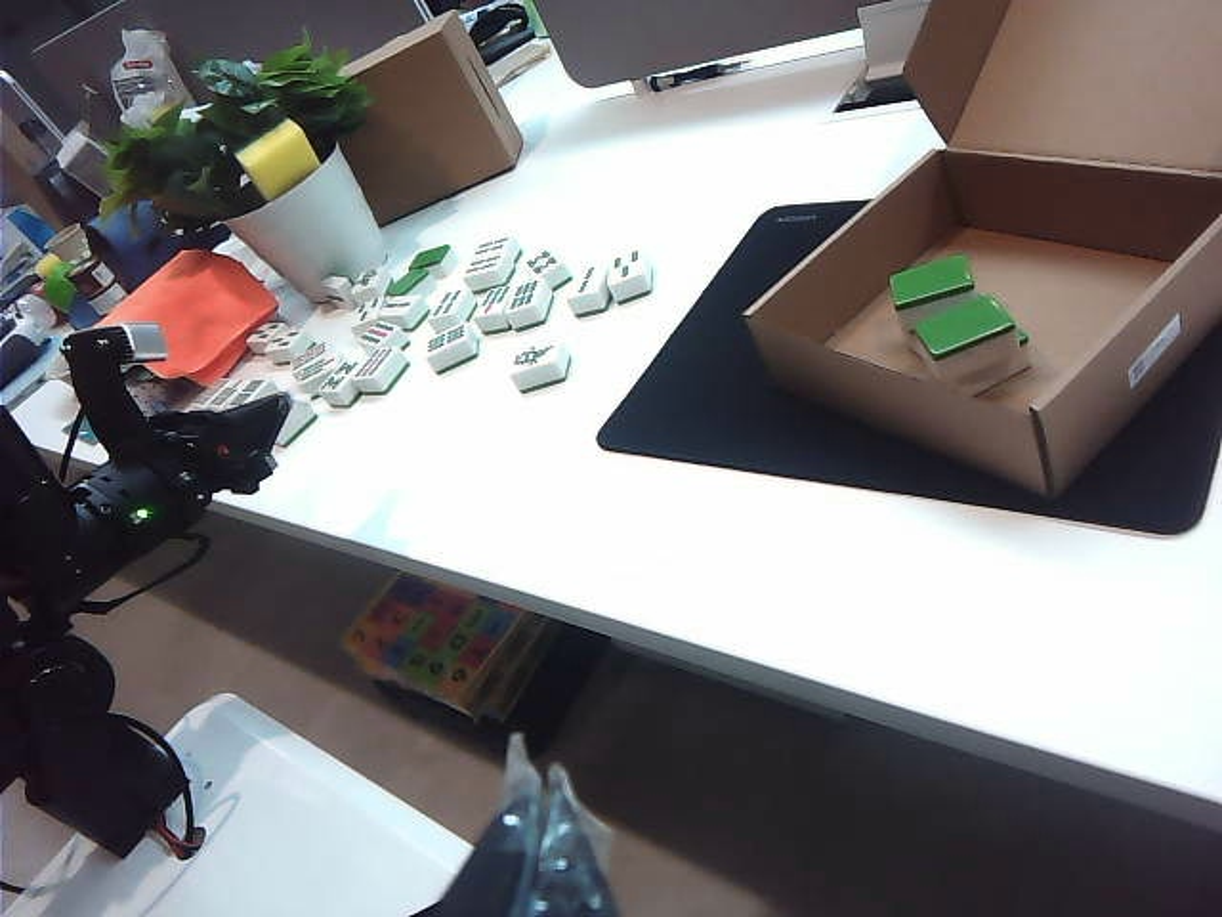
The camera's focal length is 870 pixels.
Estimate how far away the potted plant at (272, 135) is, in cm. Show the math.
Real size ≈ 23.2 cm
Endpoints: (235, 230), (309, 43)
Size in the image = sqrt((309 - 235)^2 + (230 - 43)^2) = 201 px
Distance = focal length * real size / size in the image = 870 * 23.2 / 201 = 100.4 cm
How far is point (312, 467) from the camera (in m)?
0.77
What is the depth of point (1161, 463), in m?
0.41
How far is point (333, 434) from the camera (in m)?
0.80
